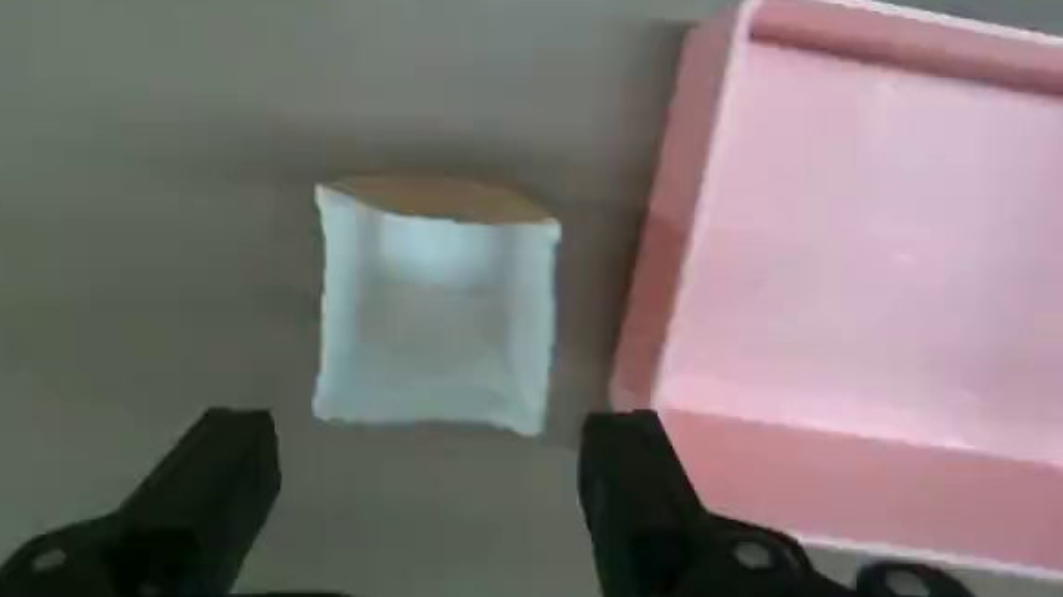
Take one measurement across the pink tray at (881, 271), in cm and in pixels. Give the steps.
Real size: about 24.0 cm
Edges: (827, 545), (902, 7)
Size in pixels = sqrt((902 - 827)^2 + (545 - 7)^2) = 543 px
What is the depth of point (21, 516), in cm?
43.0
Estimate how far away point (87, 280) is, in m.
0.400
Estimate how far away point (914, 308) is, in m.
0.411
